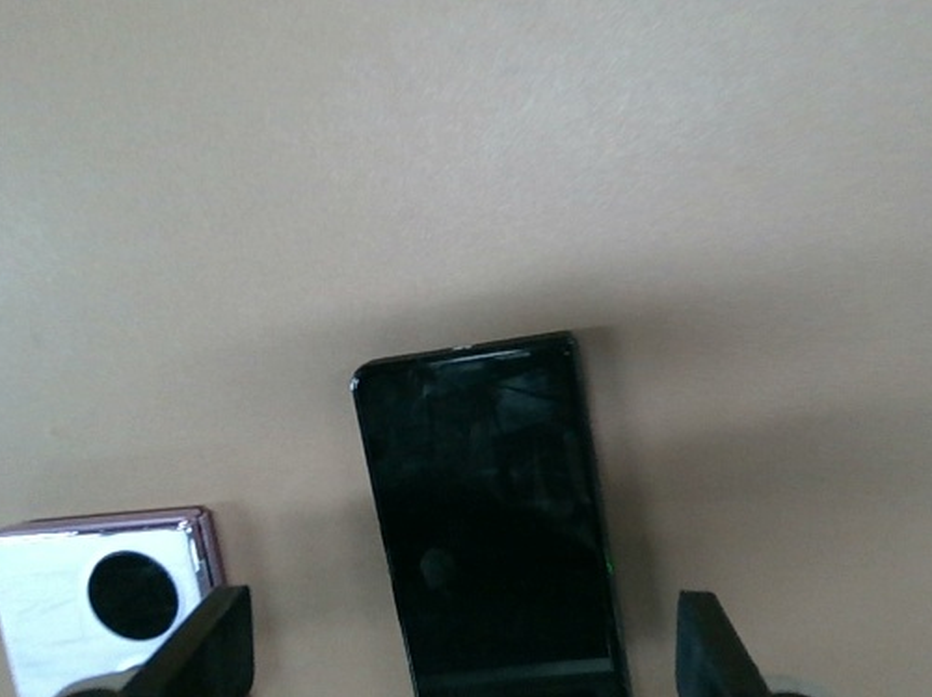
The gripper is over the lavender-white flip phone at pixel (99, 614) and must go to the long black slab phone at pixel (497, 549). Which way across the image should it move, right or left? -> right
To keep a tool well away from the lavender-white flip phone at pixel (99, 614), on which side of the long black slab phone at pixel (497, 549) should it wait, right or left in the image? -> right
